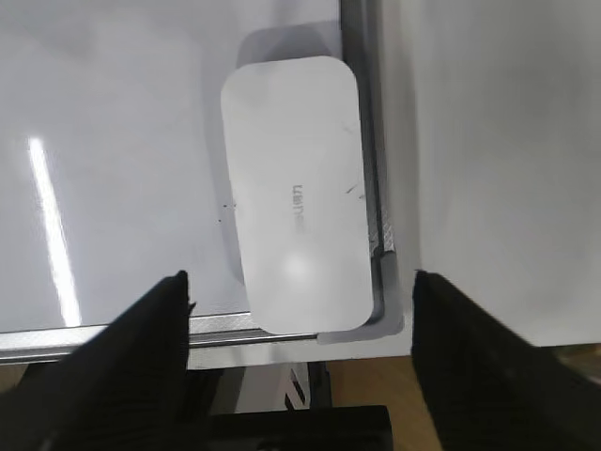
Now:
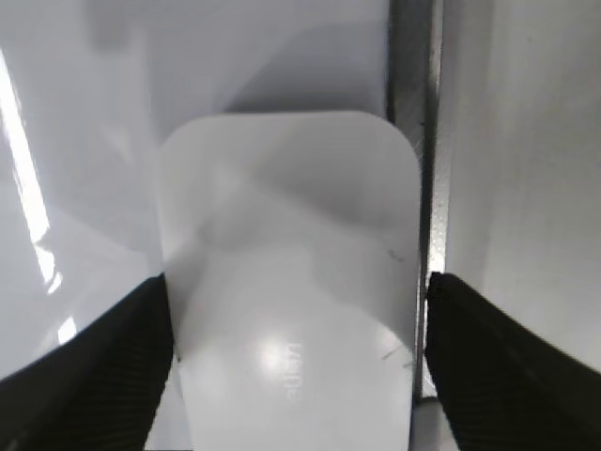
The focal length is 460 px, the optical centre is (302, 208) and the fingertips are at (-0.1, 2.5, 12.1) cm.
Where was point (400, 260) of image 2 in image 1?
[350, 132]
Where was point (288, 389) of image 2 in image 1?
[295, 215]
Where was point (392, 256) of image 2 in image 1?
[345, 130]
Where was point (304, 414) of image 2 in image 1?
[305, 234]
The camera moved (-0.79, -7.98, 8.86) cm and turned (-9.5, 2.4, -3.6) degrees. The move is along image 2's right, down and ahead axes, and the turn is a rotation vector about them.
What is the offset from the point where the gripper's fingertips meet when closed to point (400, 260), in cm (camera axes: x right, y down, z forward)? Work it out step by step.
Same point in image 1: (350, 132)
Lens distortion: small
Without the rotation = (350, 132) rotated by (9.5, -2.4, 3.6) degrees = (339, 54)
Disparity in y = 54 - 260 = -206 px
Pixels from centre = 54 - 208 = -154 px
Depth = (focal length · move down - pixels from centre · move ahead) / disparity = (460 · (-7.98) - (-154) · 8.86) / (-206) = (-3670.8 - (-1364.44)) / (-206) = -2306.36 / (-206) = 11.2 cm
Right of the camera = (x - centre x) · depth / focal length = (400 - 302) · 11.2 / 460 = 2.4 cm
Down from the camera = (y - centre y) · depth / focal length = (260 - 208) · 11.2 / 460 = 1.3 cm
From the fingertips = (right, down, depth) - fingertips = (2.4, 1.3, 11.2) - (-0.1, 2.5, 12.1) = (2.5, -1.2, -0.9) cm
Between the fingers? maybe
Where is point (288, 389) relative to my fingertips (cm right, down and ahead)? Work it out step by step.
Same point in image 1: (295, 215)
Lens distortion: small
Without the rotation = (295, 215) rotated by (9.5, -2.4, 3.6) degrees = (277, 137)
Disparity in y = 137 - 389 = -252 px
Pixels from centre = 137 - 208 = -71 px
Depth = (focal length · move down - pixels from centre · move ahead) / disparity = (460 · (-7.98) - (-71) · 8.86) / (-252) = (-3670.8 - (-629.06)) / (-252) = -3041.74 / (-252) = 12.1 cm
Right of the camera = (x - centre x) · depth / focal length = (288 - 302) · 12.1 / 460 = -0.4 cm
Down from the camera = (y - centre y) · depth / focal length = (389 - 208) · 12.1 / 460 = 4.8 cm
From the fingertips = (right, down, depth) - fingertips = (-0.4, 4.8, 12.1) - (-0.1, 2.5, 12.1) = (-0.3, 2.3, 0.0) cm
Between the fingers? no
